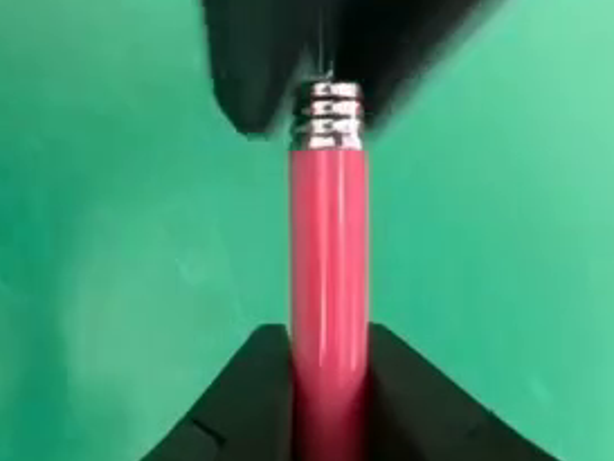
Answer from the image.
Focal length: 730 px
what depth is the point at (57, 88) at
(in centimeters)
17.7 cm
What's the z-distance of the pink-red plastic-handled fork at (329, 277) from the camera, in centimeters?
9.0 cm
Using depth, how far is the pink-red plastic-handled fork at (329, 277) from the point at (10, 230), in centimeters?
10.3 cm
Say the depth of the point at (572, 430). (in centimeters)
25.6 cm
